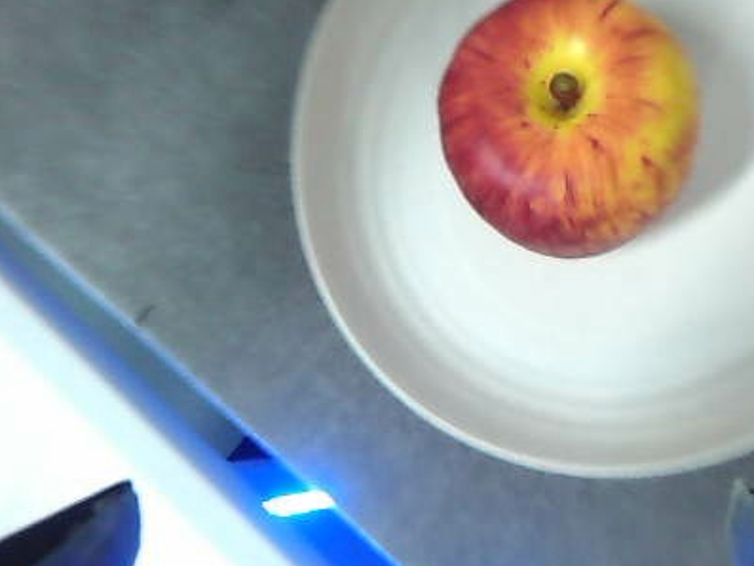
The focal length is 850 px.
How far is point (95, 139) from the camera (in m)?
0.332
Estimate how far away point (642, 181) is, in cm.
21.8
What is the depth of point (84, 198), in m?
0.333
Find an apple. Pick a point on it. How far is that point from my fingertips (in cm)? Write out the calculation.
Where the fingertips would meet: at (460, 544), depth ≈ 12.3 cm
Apple: at (566, 94), depth ≈ 21.6 cm
Ahead = object depth − fingertip depth = 21.6 − 12.3 = 9.3 cm
Right of the fingertips ≈ 2.8 cm
Down from the fingertips ≈ -9.2 cm
Straight-line distance = √(ahead² + right² + down²) = √(9.3² + 2.8² + (-9.2)²) = 13.4 cm
